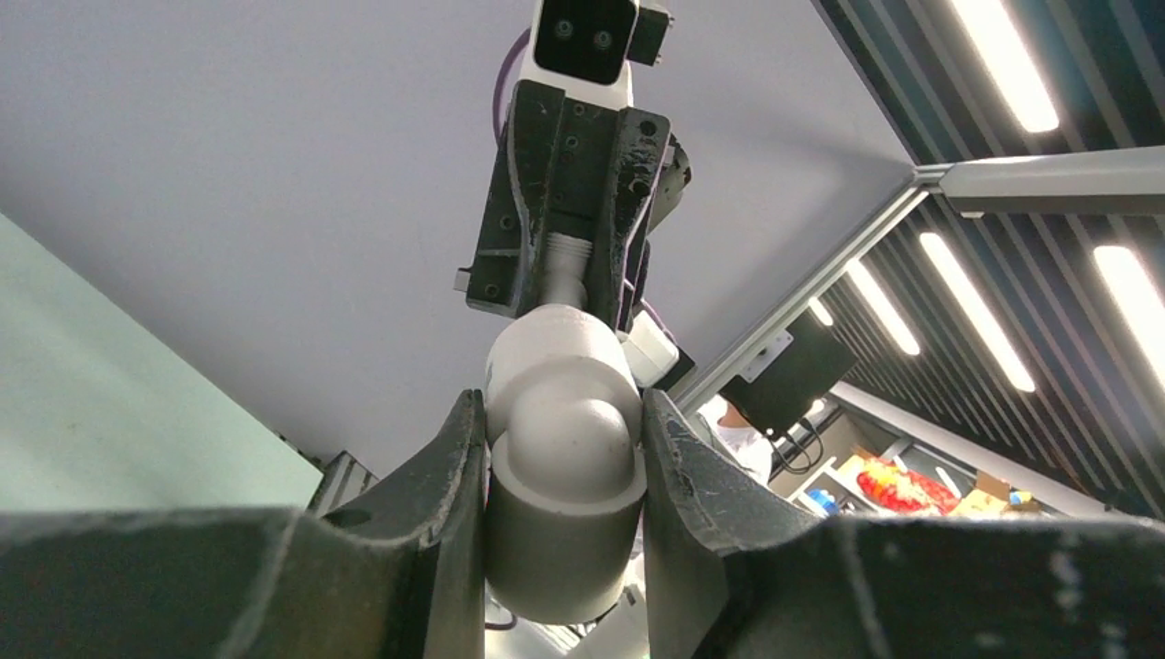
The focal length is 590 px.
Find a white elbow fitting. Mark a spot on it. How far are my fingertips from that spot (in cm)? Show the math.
Where the fingertips would meet: pixel (577, 401), depth: about 14.9 cm
White elbow fitting: pixel (568, 483), depth: about 11.3 cm
Forward = object depth - fingertip depth = 11.3 - 14.9 = -3.6 cm
Right of the fingertips: about -0.1 cm
Down from the fingertips: about 1.2 cm
Straight-line distance = sqrt(forward^2 + right^2 + down^2) = sqrt((-3.6)^2 + (-0.1)^2 + 1.2^2) = 3.8 cm
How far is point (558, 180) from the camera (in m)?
0.264
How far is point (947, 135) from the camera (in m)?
2.429
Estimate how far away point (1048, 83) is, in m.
1.876
